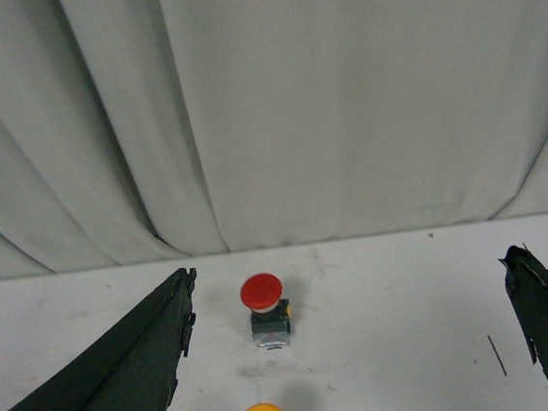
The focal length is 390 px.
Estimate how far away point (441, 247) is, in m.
0.453
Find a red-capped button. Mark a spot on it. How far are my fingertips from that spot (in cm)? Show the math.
Where the fingertips would meet: at (333, 270), depth ≈ 10.0 cm
Red-capped button: at (259, 294), depth ≈ 34.0 cm
Ahead = object depth - fingertip depth = 34.0 - 10.0 = 24.0 cm
Right of the fingertips ≈ -4.6 cm
Down from the fingertips ≈ 7.6 cm
Total distance = sqrt(ahead^2 + right^2 + down^2) = sqrt(24.0^2 + (-4.6)^2 + 7.6^2) = 25.6 cm
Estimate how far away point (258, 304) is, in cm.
33.3
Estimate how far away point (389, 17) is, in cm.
28.1
